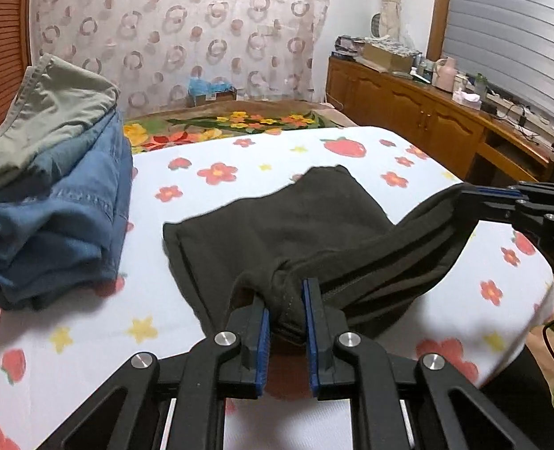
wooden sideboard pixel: x=420, y=113
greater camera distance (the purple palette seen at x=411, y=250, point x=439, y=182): Not in the image
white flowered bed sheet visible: True
